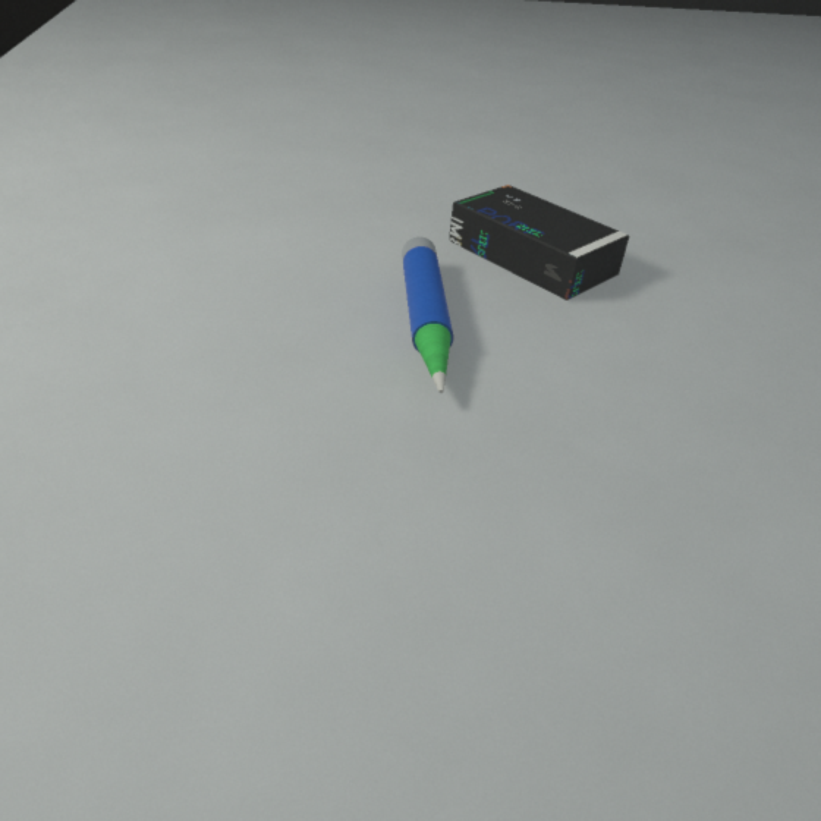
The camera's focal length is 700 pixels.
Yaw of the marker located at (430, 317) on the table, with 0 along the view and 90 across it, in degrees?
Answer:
7
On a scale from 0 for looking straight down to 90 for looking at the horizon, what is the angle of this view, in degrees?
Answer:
51
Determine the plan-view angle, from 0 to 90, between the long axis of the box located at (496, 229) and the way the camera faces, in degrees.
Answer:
46
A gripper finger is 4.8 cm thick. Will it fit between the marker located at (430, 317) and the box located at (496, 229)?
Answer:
No.
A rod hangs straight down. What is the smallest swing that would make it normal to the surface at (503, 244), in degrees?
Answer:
90
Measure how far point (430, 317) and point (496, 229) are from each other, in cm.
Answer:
8.6
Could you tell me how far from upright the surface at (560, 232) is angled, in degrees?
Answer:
90
